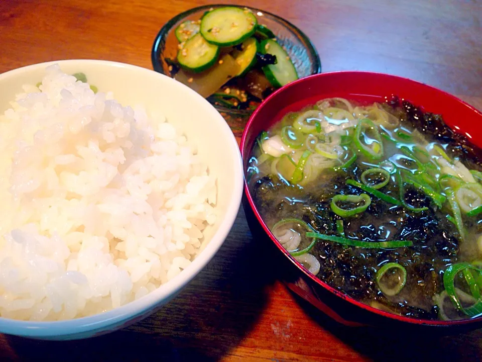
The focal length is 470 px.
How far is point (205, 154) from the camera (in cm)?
21.7
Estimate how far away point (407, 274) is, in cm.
20.9
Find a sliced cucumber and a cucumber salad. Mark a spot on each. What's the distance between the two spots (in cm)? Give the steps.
Sliced cucumber: pixel (228, 25), depth: about 27.9 cm
Cucumber salad: pixel (230, 58), depth: about 27.5 cm
Difference in the image plane: about 2.1 cm
Depth difference = 27.9 - 27.5 = 0.4 cm
Total distance = sqrt(difference in the image plane^2 + depth difference^2) = sqrt(2.1^2 + 0.4^2) = 2.1 cm
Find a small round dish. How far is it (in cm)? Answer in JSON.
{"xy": [268, 19], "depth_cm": 31.3}
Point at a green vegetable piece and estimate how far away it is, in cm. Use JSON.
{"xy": [362, 243], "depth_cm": 21.4}
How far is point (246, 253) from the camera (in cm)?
22.9
